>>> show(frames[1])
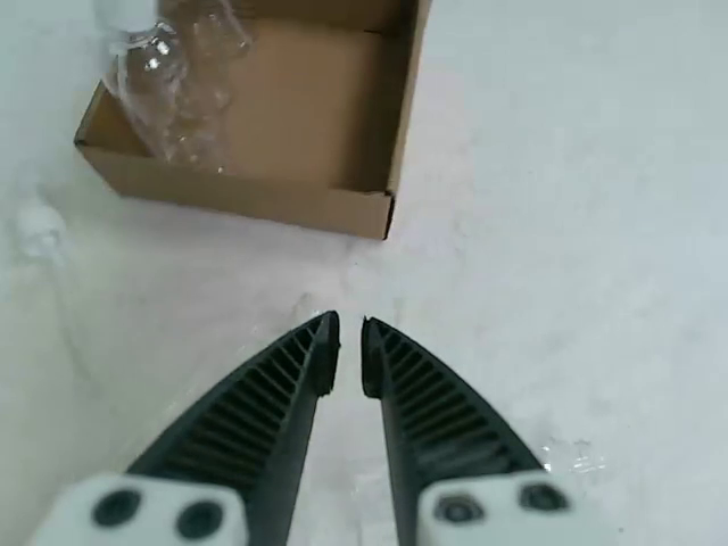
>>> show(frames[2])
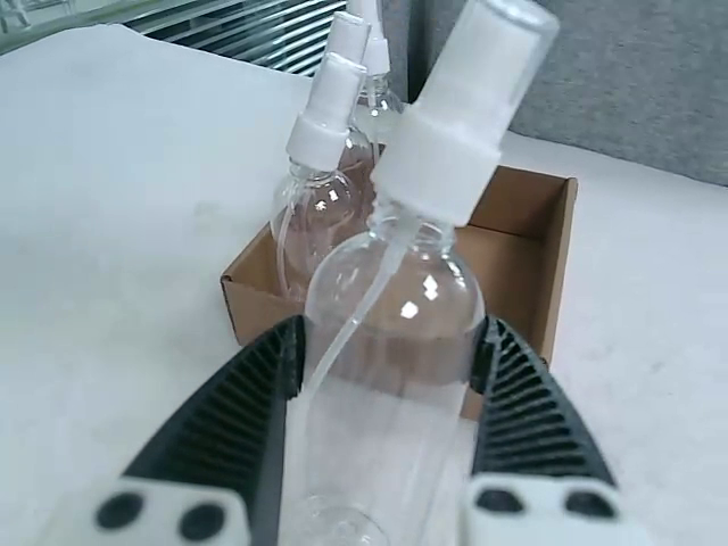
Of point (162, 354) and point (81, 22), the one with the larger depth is point (81, 22).
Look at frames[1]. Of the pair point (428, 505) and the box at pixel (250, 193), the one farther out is the box at pixel (250, 193).
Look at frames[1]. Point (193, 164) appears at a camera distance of 30 centimeters.
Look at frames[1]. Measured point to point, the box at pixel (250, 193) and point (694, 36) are 34 centimeters apart.
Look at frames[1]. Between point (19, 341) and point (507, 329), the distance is 25 centimeters.
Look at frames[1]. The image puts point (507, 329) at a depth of 27 centimeters.
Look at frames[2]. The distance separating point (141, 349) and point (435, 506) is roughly 18 centimeters.
